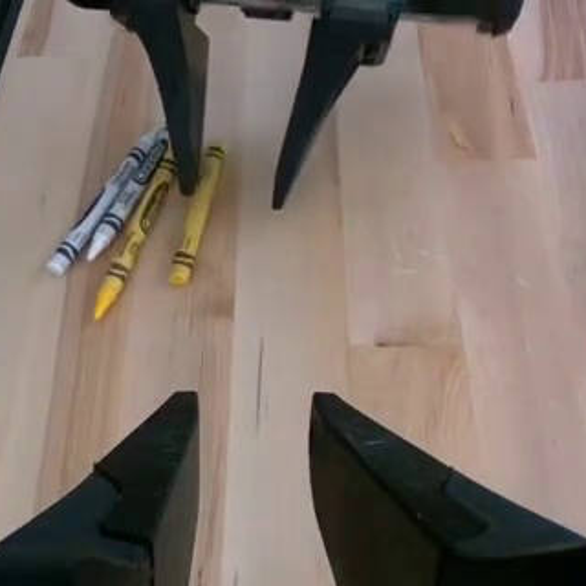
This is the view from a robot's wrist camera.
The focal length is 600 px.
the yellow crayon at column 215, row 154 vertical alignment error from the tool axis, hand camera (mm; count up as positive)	33
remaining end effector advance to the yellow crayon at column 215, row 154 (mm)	198
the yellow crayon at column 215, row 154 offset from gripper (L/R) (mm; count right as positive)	-8
